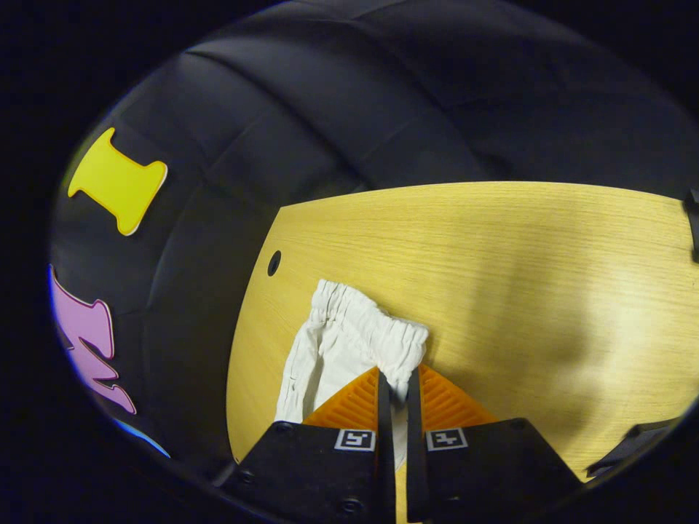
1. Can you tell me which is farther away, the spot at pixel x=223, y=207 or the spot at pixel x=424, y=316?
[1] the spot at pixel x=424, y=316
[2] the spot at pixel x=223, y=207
[2] the spot at pixel x=223, y=207
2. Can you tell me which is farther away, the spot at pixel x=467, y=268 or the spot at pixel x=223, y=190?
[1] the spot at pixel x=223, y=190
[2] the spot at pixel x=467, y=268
[1] the spot at pixel x=223, y=190
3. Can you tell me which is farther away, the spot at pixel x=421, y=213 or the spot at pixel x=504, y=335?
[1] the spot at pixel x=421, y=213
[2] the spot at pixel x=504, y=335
[1] the spot at pixel x=421, y=213
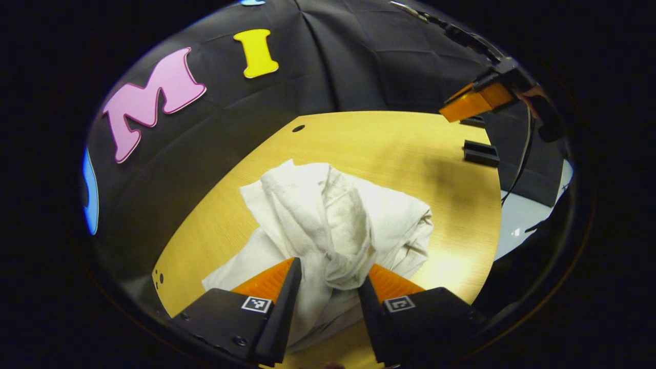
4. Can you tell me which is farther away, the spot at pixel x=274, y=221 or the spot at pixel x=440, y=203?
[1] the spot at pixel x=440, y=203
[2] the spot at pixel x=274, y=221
[1] the spot at pixel x=440, y=203
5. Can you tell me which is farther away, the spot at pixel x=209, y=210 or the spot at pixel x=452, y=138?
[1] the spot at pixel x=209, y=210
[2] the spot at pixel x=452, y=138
[1] the spot at pixel x=209, y=210
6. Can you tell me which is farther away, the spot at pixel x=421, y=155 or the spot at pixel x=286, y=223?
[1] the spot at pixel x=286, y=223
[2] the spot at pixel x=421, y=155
[2] the spot at pixel x=421, y=155
